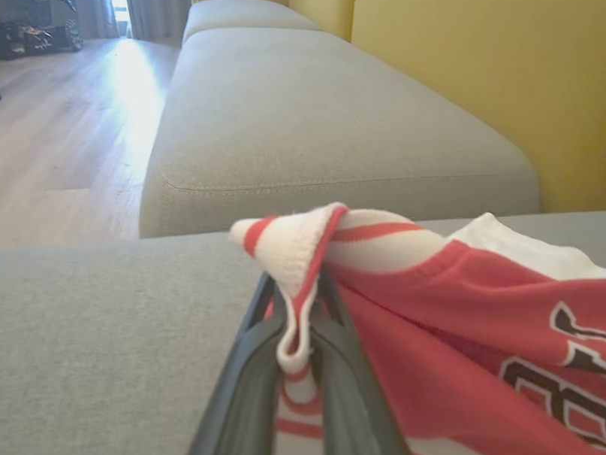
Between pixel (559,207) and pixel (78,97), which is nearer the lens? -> Pixel (559,207)
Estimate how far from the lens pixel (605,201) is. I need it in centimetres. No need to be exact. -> Roughly 51 cm
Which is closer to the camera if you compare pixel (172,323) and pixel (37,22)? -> Pixel (172,323)
